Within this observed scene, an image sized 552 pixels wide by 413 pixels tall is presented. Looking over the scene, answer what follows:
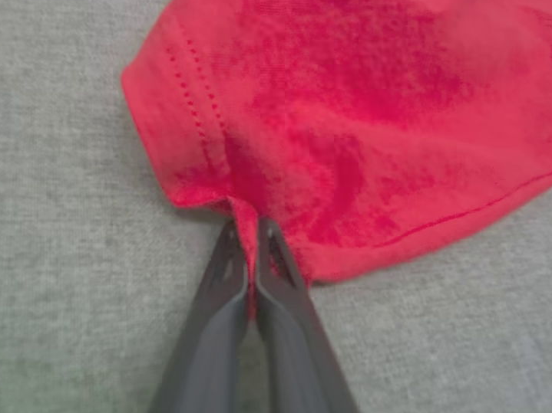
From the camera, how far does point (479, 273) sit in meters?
0.110

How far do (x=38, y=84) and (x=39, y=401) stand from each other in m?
0.079

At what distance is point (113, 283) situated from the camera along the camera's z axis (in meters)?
0.082

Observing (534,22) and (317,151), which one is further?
(534,22)

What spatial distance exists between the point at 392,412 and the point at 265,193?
0.059 metres

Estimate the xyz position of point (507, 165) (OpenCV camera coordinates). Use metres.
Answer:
(0.076, -0.014, 0.127)

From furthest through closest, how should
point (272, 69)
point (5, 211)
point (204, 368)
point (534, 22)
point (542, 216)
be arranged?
point (534, 22), point (542, 216), point (272, 69), point (5, 211), point (204, 368)

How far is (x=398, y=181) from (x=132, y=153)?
7.4 cm

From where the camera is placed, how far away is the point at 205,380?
6.1 centimetres

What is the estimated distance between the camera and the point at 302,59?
10.9cm

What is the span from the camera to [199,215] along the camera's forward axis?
97mm

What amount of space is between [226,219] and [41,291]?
0.044 meters

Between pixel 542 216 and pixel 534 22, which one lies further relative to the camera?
pixel 534 22

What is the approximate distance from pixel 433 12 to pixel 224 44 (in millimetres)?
69

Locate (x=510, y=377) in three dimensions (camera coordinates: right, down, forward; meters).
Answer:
(0.060, 0.044, 0.098)

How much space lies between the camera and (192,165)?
3.69 inches

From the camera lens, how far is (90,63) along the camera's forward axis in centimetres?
10.6

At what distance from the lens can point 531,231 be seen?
123 millimetres

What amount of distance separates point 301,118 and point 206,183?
0.107 feet

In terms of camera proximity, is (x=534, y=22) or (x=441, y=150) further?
(x=534, y=22)

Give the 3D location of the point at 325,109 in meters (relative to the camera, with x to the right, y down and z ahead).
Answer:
(0.014, -0.029, 0.113)

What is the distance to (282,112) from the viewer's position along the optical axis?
10.6 cm

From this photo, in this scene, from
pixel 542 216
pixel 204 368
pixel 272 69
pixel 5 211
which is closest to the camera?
pixel 204 368
